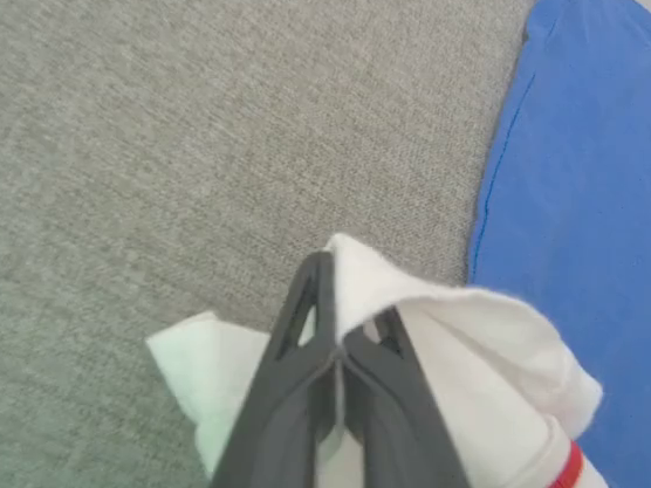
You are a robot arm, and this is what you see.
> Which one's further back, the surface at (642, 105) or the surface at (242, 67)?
the surface at (642, 105)
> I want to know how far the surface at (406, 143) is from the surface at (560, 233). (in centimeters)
6.7 cm
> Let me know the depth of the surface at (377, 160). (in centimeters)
16.4 cm
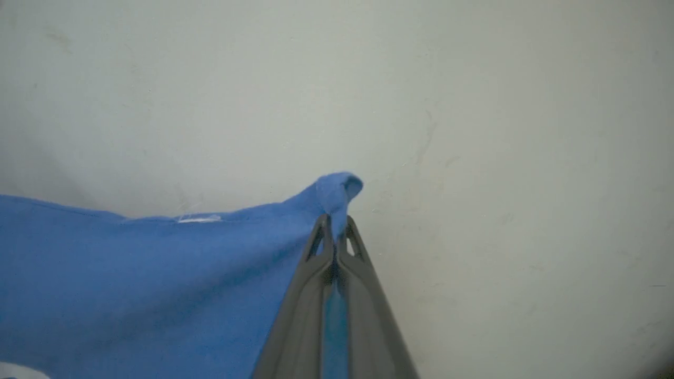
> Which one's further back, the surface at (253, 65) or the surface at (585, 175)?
the surface at (585, 175)
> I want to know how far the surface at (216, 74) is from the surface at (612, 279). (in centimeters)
46.3 cm
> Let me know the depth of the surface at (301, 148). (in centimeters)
23.3 cm
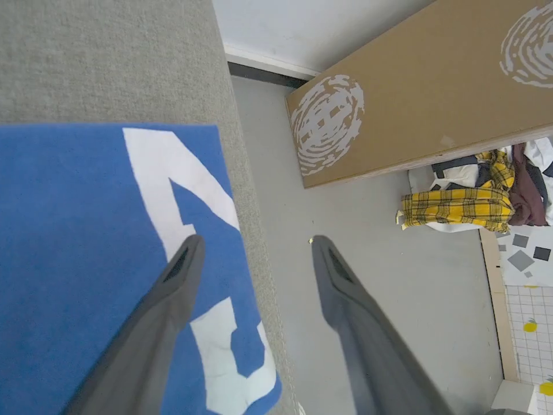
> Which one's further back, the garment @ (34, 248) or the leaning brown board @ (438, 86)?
the leaning brown board
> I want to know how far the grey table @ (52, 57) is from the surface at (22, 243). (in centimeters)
9.0 cm
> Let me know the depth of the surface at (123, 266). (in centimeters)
9.6 cm
